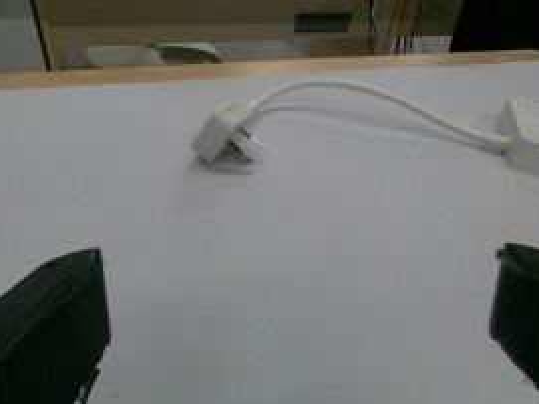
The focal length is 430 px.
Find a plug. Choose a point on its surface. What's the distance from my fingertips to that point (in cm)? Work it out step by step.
Where the fingertips would meet: pixel (293, 263), depth ≈ 11.2 cm
Plug: pixel (215, 138), depth ≈ 27.7 cm
Ahead = object depth - fingertip depth = 27.7 - 11.2 = 16.5 cm
Right of the fingertips ≈ -3.4 cm
Down from the fingertips ≈ -7.1 cm
Total distance = √(ahead² + right² + down²) = √(16.5² + (-3.4)² + (-7.1)²) = 18.3 cm
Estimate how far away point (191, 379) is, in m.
0.171
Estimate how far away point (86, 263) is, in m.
0.081
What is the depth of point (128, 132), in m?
0.318
